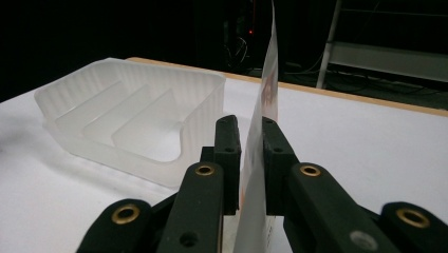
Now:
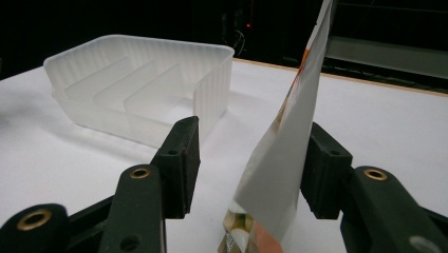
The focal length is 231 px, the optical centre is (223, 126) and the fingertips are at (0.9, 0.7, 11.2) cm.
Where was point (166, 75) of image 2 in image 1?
[158, 102]
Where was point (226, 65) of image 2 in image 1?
[219, 92]
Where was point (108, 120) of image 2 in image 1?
[98, 151]
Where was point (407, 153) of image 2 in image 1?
[408, 184]
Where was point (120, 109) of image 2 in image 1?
[110, 143]
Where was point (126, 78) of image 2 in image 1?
[117, 106]
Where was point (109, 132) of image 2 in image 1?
[100, 162]
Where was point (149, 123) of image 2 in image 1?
[138, 158]
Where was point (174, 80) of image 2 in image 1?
[168, 104]
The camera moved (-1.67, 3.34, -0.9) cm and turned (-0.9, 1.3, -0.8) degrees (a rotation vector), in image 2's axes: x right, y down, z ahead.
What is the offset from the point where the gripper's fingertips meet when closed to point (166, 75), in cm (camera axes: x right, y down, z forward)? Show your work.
Match in image 1: (158, 102)
Lens distortion: small
With the camera's turn undone = (158, 102) rotated by (0.9, -1.3, 0.8) degrees = (153, 97)
Parallax in y = 97 - 75 = 22 px
Pixels from centre = 97 - 126 = -29 px
Depth = (focal length × move down - pixels from centre × move ahead) / parallax = (231 × 3.34 - (-29) × (-0.9)) / 22 = (771.54 - 26.1) / 22 = 745.44 / 22 = 33.9 cm
Right of the camera = (x - centre x) × depth / focal length = (166 - 223) × 33.9 / 231 = -8.4 cm
Down from the camera = (y - centre y) × depth / focal length = (75 - 126) × 33.9 / 231 = -7.5 cm
From the fingertips = (right, down, depth) - fingertips = (-8.4, -7.5, 33.9) - (0.9, 0.7, 11.2) = (-9.3, -8.2, 22.7) cm
Would closing now pinch that exact spot? no
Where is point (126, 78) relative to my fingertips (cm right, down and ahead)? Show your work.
Match in image 1: (117, 106)
Lens distortion: small
With the camera's turn undone = (117, 106) rotated by (0.9, -1.3, 0.8) degrees = (111, 101)
Parallax in y = 101 - 78 = 23 px
Pixels from centre = 101 - 126 = -25 px
Depth = (focal length × move down - pixels from centre × move ahead) / parallax = (231 × 3.34 - (-25) × (-0.9)) / 23 = (771.54 - 22.5) / 23 = 749.04 / 23 = 32.6 cm
Right of the camera ≈ -13.9 cm
Down from the camera ≈ -6.8 cm
From the fingertips = (right, down, depth) - fingertips = (-13.9, -6.8, 32.6) - (0.9, 0.7, 11.2) = (-14.8, -7.5, 21.4) cm
Would closing now pinch that exact spot? no
